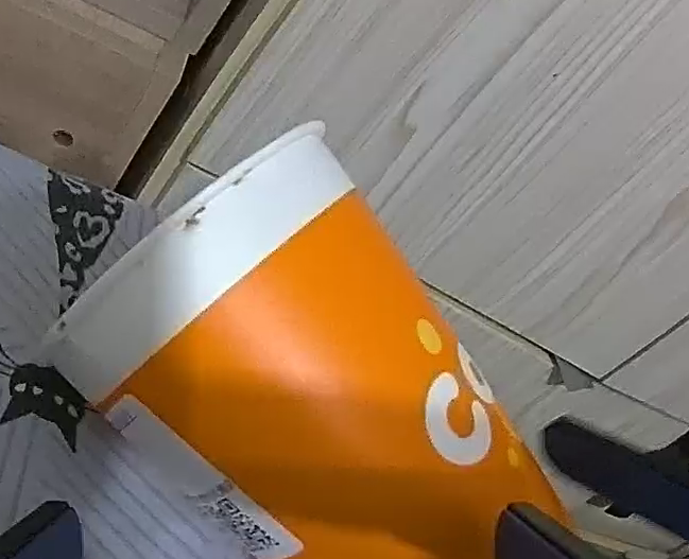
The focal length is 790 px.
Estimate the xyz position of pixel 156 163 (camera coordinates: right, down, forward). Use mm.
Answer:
(-120, -75, 494)

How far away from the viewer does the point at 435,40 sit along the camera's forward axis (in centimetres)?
41.8

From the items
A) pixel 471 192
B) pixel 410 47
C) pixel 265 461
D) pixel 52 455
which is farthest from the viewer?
pixel 471 192

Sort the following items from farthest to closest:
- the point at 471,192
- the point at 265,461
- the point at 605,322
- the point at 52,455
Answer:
the point at 605,322
the point at 471,192
the point at 52,455
the point at 265,461

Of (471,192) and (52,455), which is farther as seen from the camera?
(471,192)

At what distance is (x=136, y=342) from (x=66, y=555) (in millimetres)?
41

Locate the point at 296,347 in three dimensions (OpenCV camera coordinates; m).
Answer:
(-0.009, 0.012, 0.144)

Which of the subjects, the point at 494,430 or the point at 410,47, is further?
the point at 410,47

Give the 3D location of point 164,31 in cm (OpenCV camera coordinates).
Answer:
(-11.0, -15.7, 46.8)

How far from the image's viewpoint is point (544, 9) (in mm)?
403

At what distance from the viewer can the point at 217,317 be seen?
0.461ft

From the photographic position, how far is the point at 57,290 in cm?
19.7

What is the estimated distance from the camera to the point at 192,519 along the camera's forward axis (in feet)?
0.596

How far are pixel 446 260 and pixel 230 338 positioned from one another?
0.406m

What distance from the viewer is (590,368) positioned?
62.5 centimetres

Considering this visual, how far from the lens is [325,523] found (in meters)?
0.151

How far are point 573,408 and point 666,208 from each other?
0.232 m

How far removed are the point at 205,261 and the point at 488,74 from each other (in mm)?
332

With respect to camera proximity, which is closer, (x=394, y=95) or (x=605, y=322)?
(x=394, y=95)

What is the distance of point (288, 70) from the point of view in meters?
0.432

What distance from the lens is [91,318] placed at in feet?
0.467

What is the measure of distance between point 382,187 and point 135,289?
36.2 centimetres

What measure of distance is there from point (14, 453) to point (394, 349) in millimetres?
87
